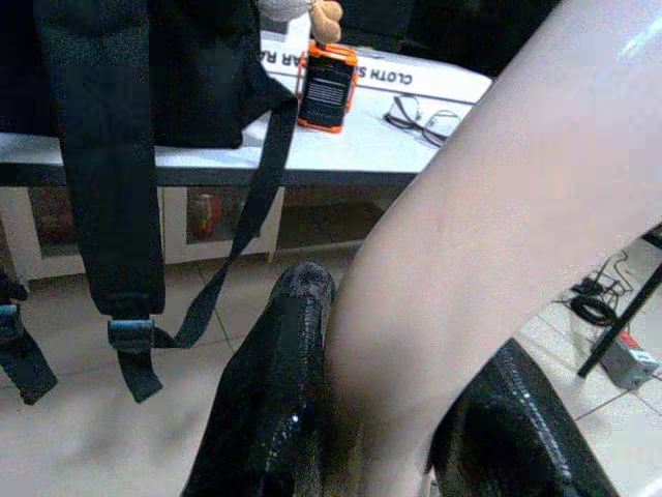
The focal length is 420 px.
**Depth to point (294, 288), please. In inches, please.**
roughly 3.1 in

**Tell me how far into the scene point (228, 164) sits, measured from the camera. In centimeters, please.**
roughly 35.8 cm

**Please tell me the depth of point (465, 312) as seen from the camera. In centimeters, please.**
roughly 5.6 cm

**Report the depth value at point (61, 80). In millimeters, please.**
roughly 194 mm

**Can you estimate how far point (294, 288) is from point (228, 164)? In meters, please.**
roughly 0.300 m

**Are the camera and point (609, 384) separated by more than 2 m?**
no

